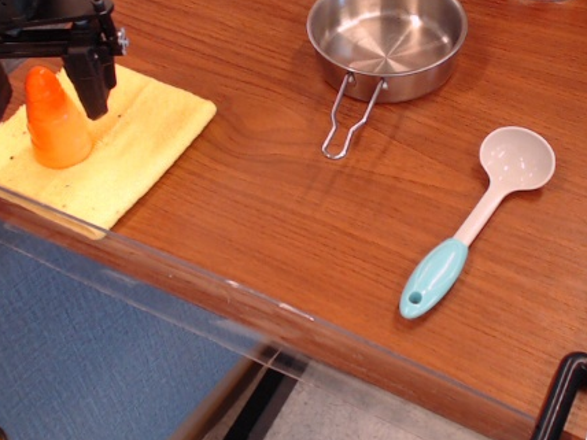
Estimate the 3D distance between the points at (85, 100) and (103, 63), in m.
0.023
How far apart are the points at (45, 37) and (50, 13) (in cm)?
2.1
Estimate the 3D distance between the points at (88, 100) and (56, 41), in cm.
3.3
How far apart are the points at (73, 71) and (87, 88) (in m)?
0.012
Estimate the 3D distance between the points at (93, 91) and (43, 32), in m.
0.037
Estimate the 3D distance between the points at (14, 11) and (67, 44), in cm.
2.9
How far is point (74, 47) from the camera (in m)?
0.388
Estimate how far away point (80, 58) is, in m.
0.390
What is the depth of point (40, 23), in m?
0.381
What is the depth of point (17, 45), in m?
0.399
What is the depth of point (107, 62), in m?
0.424
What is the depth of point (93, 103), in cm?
41.4
